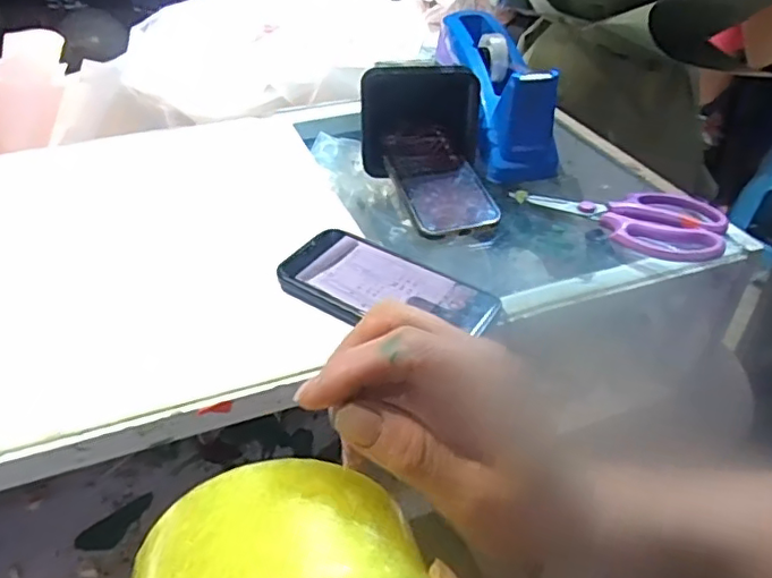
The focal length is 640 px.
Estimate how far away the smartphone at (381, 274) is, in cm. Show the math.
Edge pixels: (293, 253), (482, 334)
Actual size across the view ≈ 15.2 cm
Size in the image = √((482 - 293)² + (334 - 253)²) = 206 px
Depth = focal length · actual size / size in the image = 640 · 15.2 / 206 = 47.2 cm
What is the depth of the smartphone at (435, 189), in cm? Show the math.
Edge pixels: (411, 130), (464, 233)
Actual size across the view ≈ 10.5 cm
Size in the image = √((464 - 411)² + (233 - 130)²) = 116 px
Depth = focal length · actual size / size in the image = 640 · 10.5 / 116 = 57.9 cm
